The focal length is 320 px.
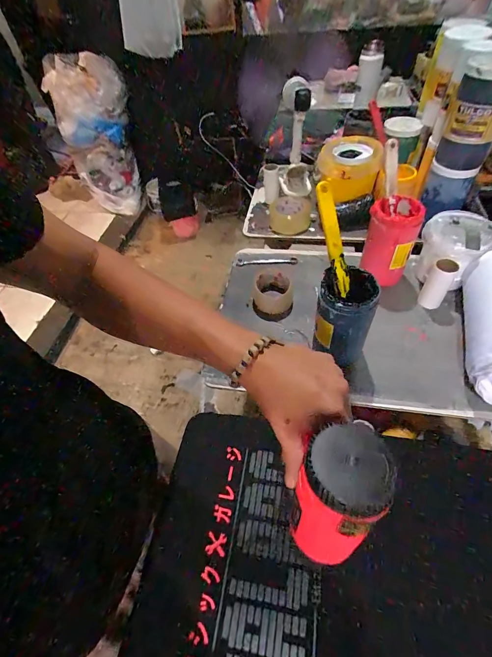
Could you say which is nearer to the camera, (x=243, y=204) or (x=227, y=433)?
(x=227, y=433)

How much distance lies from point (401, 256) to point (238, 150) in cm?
120.3

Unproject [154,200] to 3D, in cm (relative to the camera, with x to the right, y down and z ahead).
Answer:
(-62.3, -87.1, 221.3)

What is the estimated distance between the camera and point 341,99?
4.738 ft

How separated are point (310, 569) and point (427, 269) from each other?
0.599 metres

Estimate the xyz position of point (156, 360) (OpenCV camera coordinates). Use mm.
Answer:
(-451, 163, 1638)

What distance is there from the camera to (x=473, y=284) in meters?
0.604

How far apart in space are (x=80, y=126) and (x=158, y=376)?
4.757 ft

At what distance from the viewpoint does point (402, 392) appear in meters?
0.620

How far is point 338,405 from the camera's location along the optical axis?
0.293m

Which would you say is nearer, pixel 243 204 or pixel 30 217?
pixel 30 217

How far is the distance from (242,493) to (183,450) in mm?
116

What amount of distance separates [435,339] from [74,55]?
6.633ft

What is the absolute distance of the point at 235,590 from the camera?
1.391ft

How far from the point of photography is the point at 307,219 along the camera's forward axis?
3.049 ft

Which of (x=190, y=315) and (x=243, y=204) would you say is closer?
(x=190, y=315)

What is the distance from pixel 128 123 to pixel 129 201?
473 mm

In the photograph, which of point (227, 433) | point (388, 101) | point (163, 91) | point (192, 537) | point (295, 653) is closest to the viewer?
point (295, 653)

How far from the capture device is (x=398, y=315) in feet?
2.234

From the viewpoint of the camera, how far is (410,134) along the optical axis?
0.847 m

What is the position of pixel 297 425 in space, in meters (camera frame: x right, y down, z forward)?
(0.048, 0.091, 0.302)

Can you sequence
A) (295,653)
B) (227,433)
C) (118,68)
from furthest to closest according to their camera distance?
(118,68) → (227,433) → (295,653)

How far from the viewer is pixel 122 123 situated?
1836 mm
